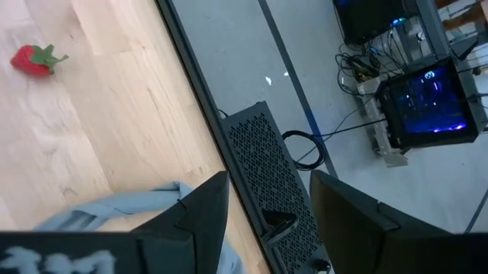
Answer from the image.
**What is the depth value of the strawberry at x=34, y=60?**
roughly 10.7 inches

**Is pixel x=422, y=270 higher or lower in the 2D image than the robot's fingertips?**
lower

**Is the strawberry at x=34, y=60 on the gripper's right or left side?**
left

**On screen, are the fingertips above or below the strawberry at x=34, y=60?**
below

